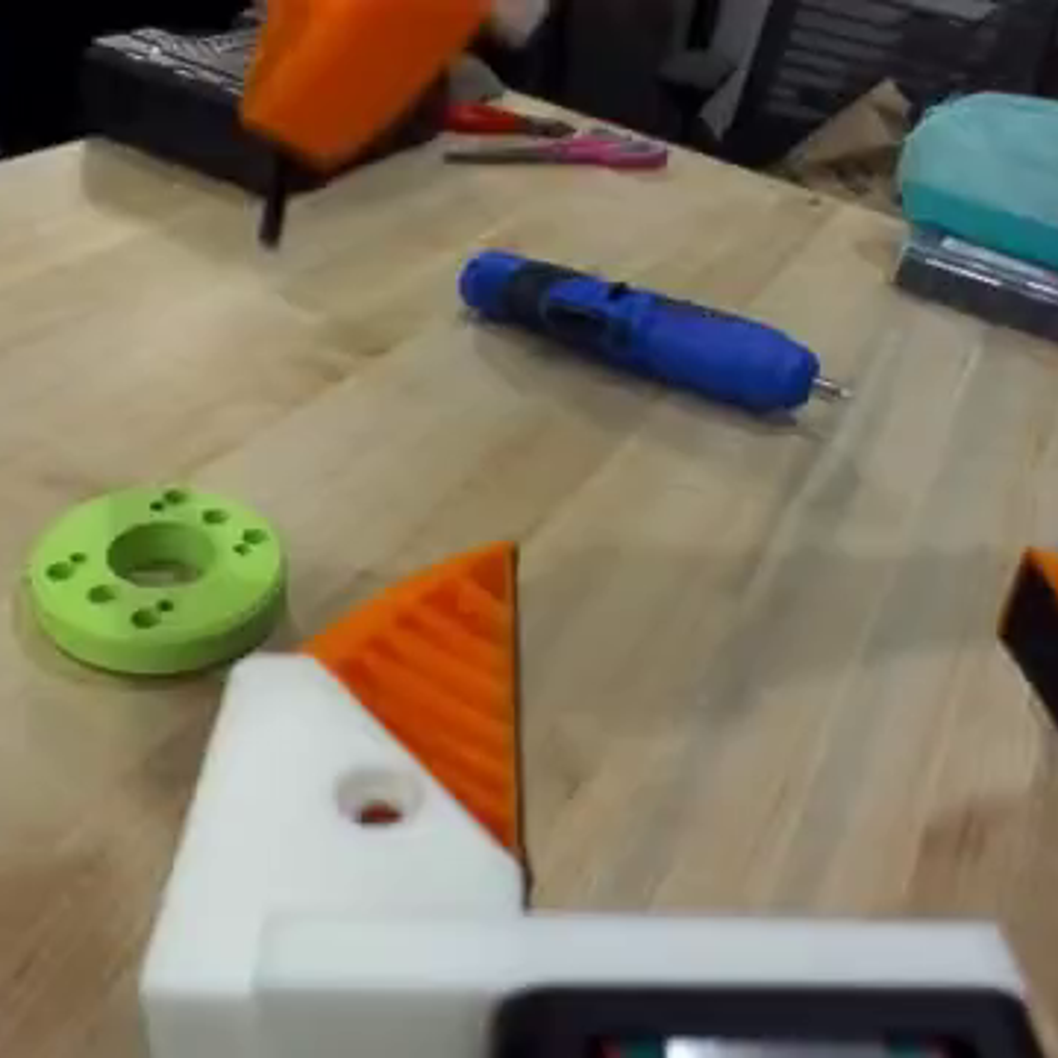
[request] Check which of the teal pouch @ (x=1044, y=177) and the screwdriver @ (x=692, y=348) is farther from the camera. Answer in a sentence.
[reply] Comparing the screwdriver @ (x=692, y=348) and the teal pouch @ (x=1044, y=177), the more distant object is the teal pouch.
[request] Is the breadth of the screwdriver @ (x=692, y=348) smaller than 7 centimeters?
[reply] Yes
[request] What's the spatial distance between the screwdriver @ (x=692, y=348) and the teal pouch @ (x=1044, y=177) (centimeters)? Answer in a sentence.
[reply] distance from the screwdriver @ (x=692, y=348) to the teal pouch @ (x=1044, y=177) is roughly 37.1 centimeters
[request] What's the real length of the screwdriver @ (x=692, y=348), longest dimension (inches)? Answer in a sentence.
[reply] The maximum extent of the screwdriver @ (x=692, y=348) is roughly 9.2 inches.
